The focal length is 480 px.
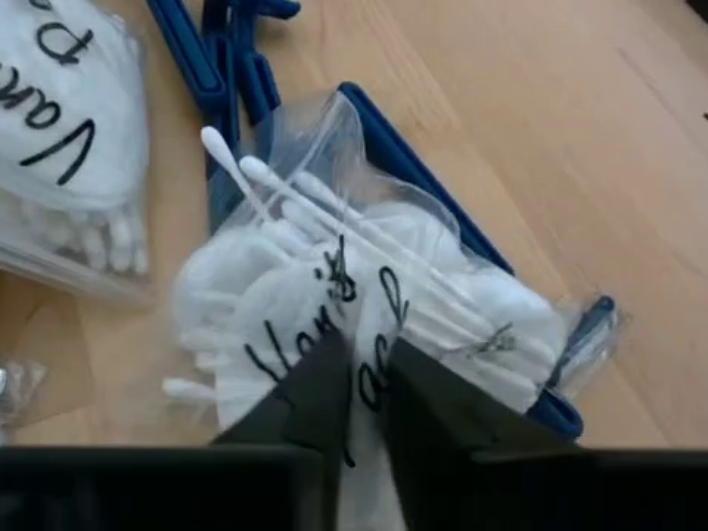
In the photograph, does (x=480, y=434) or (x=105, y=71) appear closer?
(x=480, y=434)

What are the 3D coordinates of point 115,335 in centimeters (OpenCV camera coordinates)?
(-6.1, 1.8, 11.7)

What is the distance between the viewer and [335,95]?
0.158 metres

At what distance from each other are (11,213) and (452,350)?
105mm

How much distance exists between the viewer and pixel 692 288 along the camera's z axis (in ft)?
0.556

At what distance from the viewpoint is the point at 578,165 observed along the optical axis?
18.4cm

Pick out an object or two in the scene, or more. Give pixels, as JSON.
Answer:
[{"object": "clear cotton-swab packet", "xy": [345, 295]}]

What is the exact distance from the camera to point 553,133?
189 mm

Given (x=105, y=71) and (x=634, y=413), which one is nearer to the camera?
(x=105, y=71)

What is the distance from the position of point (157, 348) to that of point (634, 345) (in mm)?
141

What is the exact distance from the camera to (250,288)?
0.353ft

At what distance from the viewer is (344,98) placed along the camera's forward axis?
0.155m

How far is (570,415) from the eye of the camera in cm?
12.9

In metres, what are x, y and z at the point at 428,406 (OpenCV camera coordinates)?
(0.011, 0.021, 0.070)

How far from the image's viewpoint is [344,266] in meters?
0.109

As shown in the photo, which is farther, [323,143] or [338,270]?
[323,143]

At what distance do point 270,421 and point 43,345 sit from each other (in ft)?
0.269

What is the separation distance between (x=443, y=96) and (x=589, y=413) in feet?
0.394
